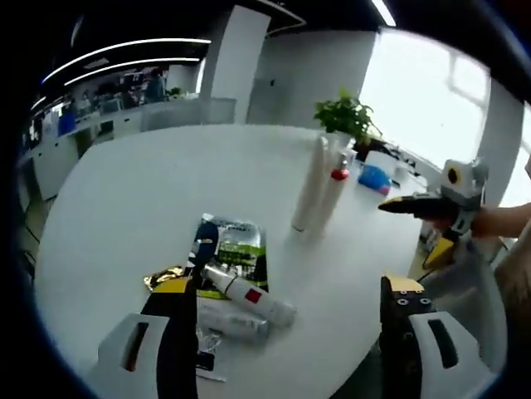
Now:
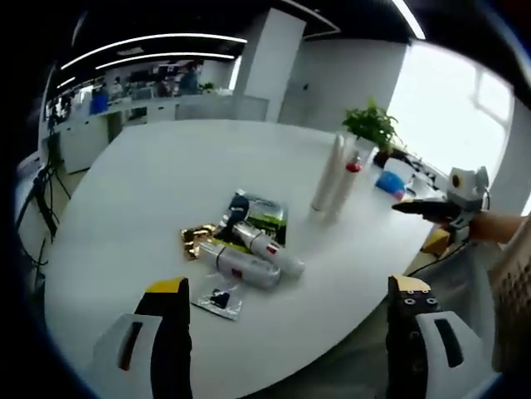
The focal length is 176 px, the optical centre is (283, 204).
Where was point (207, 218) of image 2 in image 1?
[173, 260]
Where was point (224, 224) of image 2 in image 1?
[191, 265]
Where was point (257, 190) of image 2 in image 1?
[227, 213]
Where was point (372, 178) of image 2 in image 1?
[354, 174]
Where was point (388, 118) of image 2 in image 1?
[363, 107]
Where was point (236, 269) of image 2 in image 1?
[214, 328]
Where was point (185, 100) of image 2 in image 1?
[151, 109]
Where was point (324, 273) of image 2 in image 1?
[318, 307]
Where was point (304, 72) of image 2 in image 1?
[270, 69]
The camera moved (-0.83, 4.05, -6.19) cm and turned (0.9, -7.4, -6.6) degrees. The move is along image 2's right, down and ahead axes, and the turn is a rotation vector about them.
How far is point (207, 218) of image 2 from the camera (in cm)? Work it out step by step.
Same point in image 1: (173, 260)
Lens distortion: too large to triangulate
Depth ≈ 29.6 cm
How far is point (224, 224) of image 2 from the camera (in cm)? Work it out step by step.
Same point in image 1: (191, 265)
Lens distortion: too large to triangulate
Depth ≈ 29.1 cm
